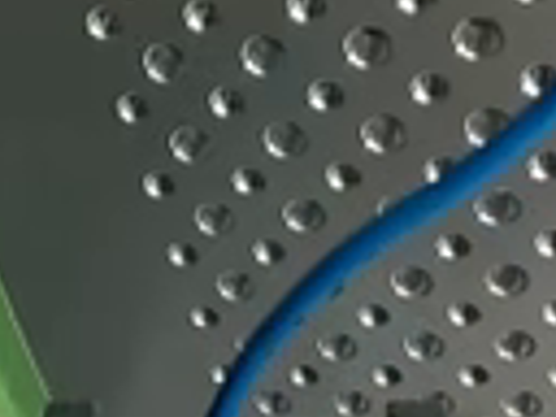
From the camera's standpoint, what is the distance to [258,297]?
0.301m

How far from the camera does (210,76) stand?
0.262 metres

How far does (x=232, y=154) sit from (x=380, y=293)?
1.90 inches

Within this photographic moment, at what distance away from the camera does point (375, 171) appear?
0.271m

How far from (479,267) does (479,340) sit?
23mm

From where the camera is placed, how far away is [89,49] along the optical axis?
0.264 metres

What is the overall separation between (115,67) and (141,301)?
69mm

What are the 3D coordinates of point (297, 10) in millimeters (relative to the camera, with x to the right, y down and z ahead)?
(4, -37, 250)

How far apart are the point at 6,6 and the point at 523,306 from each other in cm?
12.7

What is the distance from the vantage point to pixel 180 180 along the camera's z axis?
28.3cm

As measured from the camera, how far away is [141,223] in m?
0.294

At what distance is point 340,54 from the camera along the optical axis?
0.829 ft

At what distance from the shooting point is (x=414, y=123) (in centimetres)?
26.0

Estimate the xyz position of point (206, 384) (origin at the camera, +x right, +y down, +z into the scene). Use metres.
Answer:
(-0.018, 0.044, 0.328)

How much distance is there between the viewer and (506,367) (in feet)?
0.992

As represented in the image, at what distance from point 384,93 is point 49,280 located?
10.1 centimetres

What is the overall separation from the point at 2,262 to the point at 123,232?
36 millimetres

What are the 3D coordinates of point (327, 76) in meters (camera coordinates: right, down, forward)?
(0.010, -0.026, 0.257)
